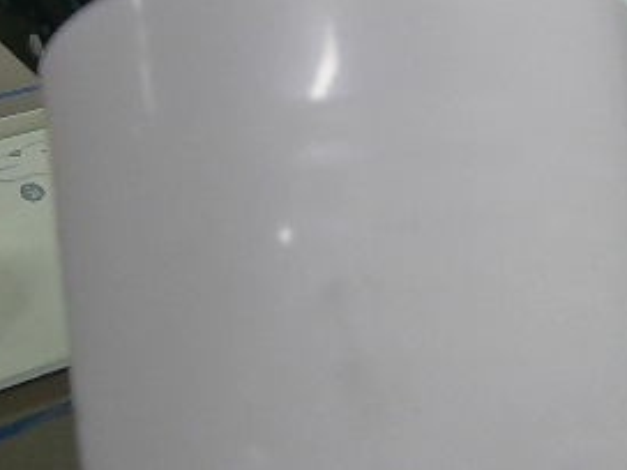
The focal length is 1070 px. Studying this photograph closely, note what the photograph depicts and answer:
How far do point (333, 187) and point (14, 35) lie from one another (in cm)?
14.1

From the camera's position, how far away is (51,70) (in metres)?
0.14

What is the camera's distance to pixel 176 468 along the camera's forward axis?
12.7 centimetres

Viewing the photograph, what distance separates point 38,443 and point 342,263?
48.0 centimetres

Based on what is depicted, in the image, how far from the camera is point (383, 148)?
0.12 m

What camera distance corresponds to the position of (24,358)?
0.62 metres

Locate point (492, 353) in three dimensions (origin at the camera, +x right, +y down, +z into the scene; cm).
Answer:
(2.0, 1.3, 12.1)

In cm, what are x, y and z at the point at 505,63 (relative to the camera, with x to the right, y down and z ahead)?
(2.2, -2.0, 12.0)

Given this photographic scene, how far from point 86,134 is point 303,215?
31 millimetres

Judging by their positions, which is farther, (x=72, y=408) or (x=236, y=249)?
(x=72, y=408)

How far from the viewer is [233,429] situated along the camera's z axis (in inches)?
4.82

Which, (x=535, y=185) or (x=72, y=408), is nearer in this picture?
(x=535, y=185)

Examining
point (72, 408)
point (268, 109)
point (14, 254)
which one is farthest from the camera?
point (14, 254)

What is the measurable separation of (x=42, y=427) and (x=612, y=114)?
1.616 ft

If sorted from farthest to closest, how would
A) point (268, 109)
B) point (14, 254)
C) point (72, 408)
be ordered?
point (14, 254) > point (72, 408) > point (268, 109)

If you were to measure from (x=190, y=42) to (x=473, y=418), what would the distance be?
0.172 feet

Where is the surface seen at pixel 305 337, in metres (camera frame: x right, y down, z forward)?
(-0.001, 0.011, 0.119)

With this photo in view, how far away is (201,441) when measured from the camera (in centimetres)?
12.4

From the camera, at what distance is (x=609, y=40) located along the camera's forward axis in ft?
0.43

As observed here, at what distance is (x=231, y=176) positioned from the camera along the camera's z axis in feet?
0.39

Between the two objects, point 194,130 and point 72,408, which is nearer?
point 194,130

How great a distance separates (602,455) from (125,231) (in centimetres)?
6.2

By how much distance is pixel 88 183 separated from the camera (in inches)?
5.15
